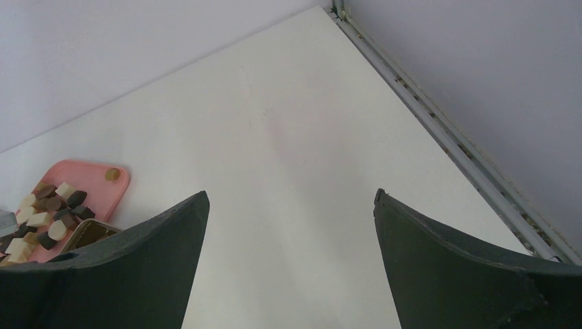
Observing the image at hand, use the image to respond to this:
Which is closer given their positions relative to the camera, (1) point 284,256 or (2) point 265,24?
(1) point 284,256

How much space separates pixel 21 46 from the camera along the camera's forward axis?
55.8 centimetres

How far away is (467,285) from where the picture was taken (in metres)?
0.070

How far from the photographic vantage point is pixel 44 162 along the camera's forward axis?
25.13 inches

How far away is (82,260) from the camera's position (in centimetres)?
6.7

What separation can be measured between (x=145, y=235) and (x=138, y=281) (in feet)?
0.046

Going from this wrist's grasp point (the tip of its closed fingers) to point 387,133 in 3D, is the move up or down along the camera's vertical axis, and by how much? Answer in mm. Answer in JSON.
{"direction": "up", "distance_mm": 65}

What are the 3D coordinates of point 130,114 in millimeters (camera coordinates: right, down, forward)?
(-357, -110, 646)

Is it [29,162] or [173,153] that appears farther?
[29,162]

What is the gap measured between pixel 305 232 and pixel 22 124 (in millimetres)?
714

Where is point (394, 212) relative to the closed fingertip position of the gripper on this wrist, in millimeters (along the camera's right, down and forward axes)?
(42, 2, -31)

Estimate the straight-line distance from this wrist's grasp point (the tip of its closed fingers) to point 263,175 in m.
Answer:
0.327

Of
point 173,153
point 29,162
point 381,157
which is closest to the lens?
point 381,157

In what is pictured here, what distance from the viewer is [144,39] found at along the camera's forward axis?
0.619m

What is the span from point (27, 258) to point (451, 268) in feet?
2.201

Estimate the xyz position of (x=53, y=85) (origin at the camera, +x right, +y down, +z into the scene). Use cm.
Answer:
(-51.4, -17.0, 62.7)

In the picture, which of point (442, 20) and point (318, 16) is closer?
point (442, 20)

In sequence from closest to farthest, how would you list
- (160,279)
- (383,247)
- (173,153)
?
1. (160,279)
2. (383,247)
3. (173,153)

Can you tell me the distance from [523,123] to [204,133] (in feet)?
1.607

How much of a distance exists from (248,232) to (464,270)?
38.0 cm

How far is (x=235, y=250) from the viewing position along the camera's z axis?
41.9 cm

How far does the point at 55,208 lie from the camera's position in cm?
53.6

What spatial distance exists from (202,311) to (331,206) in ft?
0.724

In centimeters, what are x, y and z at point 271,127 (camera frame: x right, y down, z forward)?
(-3.9, -6.5, 52.1)

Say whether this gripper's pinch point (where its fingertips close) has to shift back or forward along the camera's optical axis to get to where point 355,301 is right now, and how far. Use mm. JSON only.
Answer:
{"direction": "forward", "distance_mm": 198}

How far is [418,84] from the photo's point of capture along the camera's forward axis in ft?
1.764

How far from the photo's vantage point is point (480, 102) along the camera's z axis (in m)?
0.412
